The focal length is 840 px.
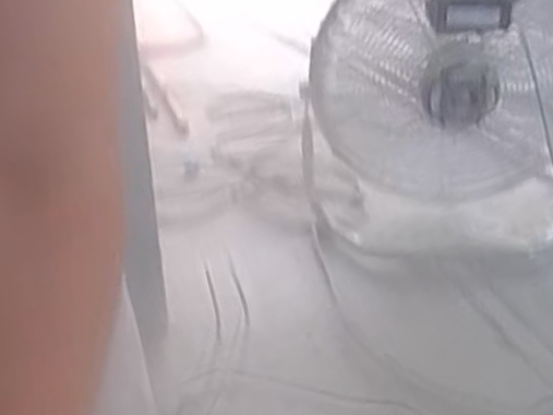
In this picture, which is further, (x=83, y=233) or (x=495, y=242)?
(x=495, y=242)

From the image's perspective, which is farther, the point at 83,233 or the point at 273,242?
the point at 273,242

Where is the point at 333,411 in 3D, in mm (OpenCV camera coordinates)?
(67, 239, 974)

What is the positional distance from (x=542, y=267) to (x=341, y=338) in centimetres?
36.5

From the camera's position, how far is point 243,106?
7.467 ft

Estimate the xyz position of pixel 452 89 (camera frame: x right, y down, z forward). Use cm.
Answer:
(26.7, -17.8, 129.0)

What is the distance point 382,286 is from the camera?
4.231 ft

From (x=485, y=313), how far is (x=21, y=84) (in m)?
0.978

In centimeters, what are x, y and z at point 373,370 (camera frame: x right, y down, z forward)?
(12.1, 20.3, 103.0)

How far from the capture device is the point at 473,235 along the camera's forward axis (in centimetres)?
141.4

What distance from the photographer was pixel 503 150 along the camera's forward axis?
5.155 ft

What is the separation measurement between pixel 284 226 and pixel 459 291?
1.110ft

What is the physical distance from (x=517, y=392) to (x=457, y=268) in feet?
1.312

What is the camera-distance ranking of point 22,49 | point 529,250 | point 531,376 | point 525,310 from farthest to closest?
point 529,250 > point 525,310 > point 531,376 > point 22,49

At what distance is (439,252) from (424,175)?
14.6 cm

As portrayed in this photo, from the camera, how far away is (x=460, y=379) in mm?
996

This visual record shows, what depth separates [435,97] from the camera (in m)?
1.317

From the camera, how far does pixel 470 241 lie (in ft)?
4.593

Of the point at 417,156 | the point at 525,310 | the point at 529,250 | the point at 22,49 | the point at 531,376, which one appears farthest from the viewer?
the point at 417,156

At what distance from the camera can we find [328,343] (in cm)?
109.9

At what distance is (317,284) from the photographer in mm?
1271

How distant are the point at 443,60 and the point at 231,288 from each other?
1.549ft

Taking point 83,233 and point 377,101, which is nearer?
point 83,233
